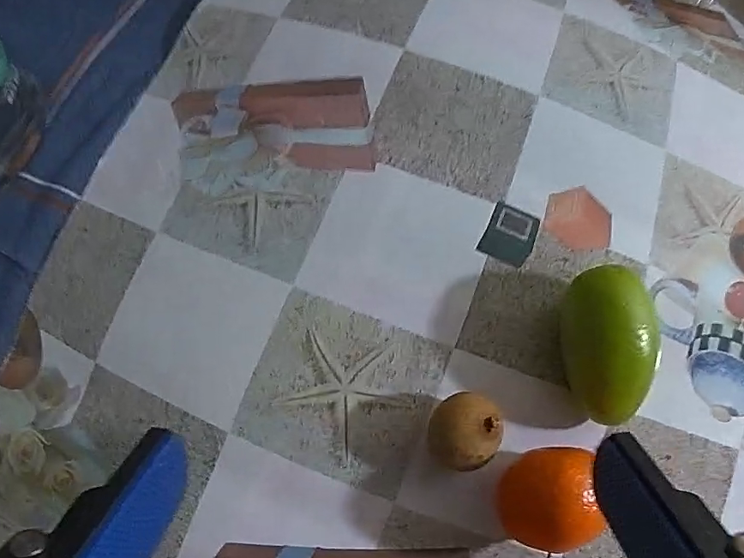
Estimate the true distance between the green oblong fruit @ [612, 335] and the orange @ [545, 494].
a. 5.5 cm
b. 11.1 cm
a
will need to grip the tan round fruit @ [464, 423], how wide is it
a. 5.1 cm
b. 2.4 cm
b
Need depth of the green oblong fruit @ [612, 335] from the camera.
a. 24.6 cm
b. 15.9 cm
b
